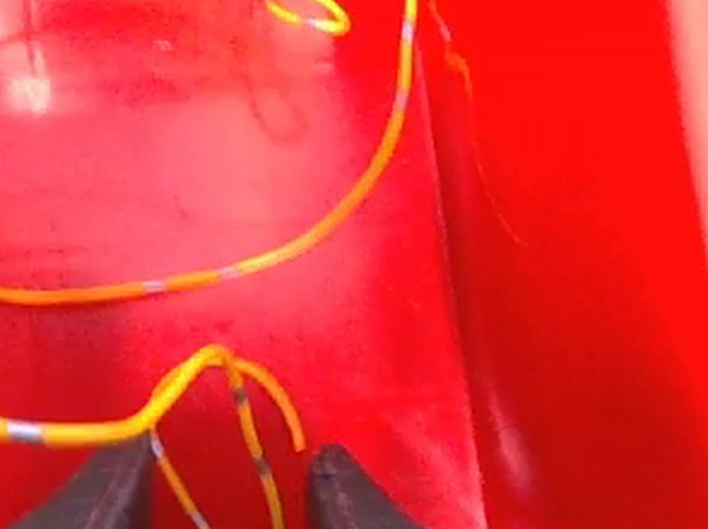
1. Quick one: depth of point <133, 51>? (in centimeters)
16.5
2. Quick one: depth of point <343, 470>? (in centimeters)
12.8
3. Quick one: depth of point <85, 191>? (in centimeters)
15.9
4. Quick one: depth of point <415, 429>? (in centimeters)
16.5
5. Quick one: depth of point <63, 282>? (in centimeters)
15.5
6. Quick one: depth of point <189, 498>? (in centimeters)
15.4
